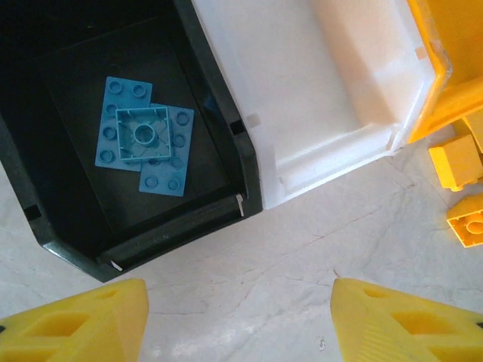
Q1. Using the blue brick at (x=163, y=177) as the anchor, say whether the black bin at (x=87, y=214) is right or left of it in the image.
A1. left

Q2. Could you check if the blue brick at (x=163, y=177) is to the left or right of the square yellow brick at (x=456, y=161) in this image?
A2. left

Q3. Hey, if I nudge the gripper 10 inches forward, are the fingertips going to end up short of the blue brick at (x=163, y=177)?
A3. no

